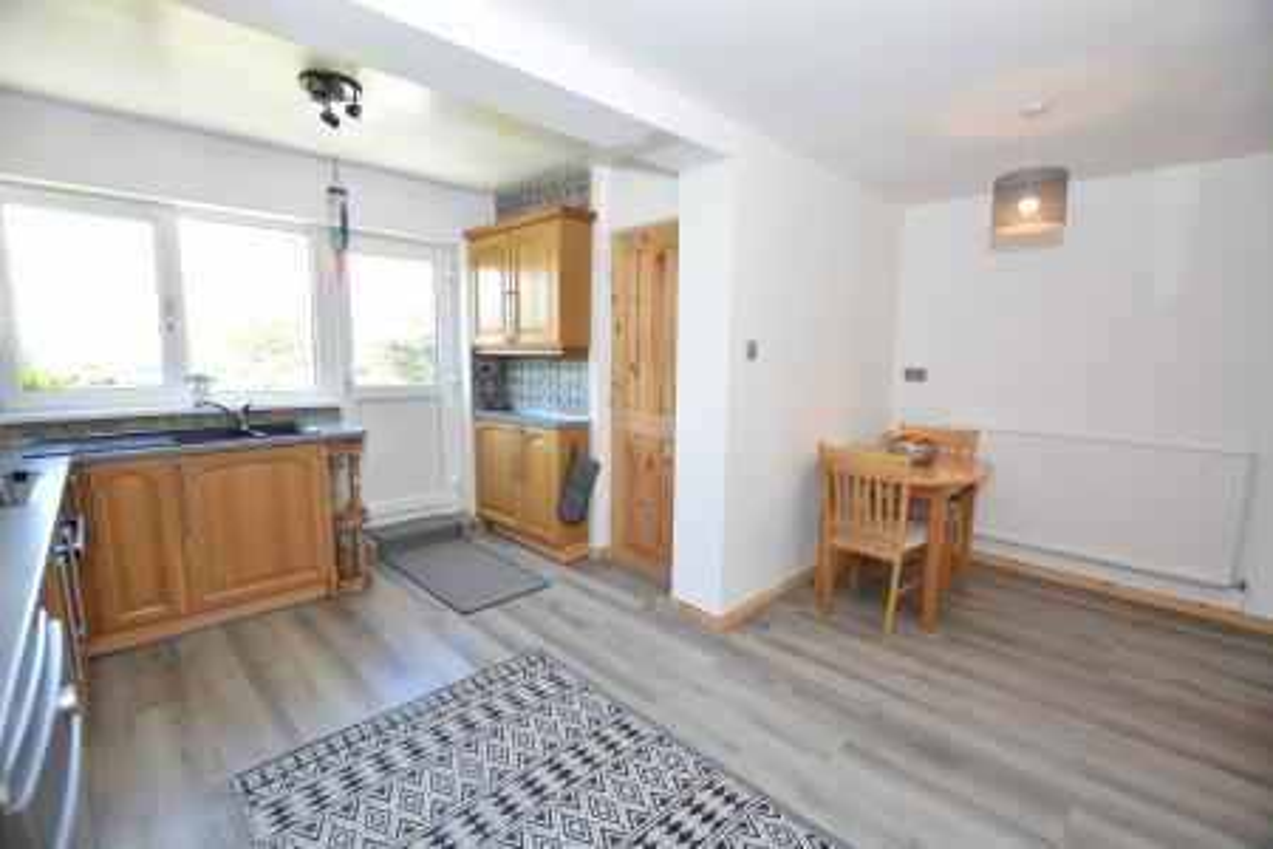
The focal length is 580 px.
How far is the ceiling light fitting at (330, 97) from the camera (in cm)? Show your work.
Endpoints: (301, 88), (362, 88)
Physical span ≈ 24.0 cm
Span in pixels = 362 - 301 = 61 px
Depth = focal length * physical span / span in pixels = 580 * 24.0 / 61 = 228.2 cm
